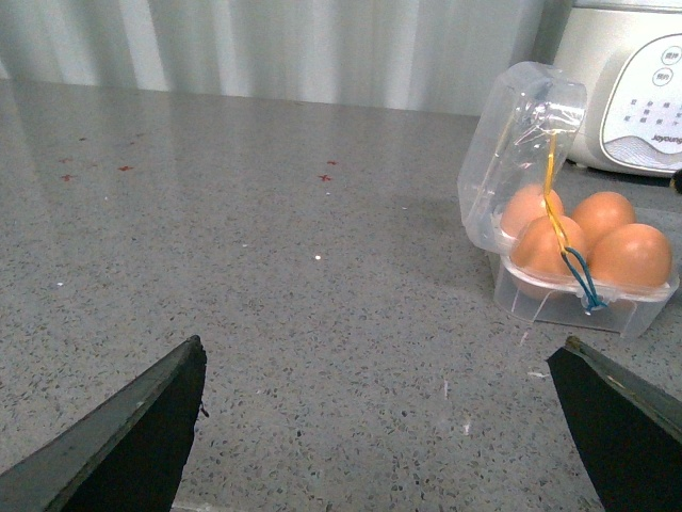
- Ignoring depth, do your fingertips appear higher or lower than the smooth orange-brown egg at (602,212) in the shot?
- Lower
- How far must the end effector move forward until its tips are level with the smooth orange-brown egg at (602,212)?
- Approx. 18.2 cm
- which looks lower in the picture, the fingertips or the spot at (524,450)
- The spot at (524,450)
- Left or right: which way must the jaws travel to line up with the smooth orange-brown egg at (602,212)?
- Right
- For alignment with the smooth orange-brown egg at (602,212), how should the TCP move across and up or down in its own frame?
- 16.6 cm to the right, then 4.3 cm down
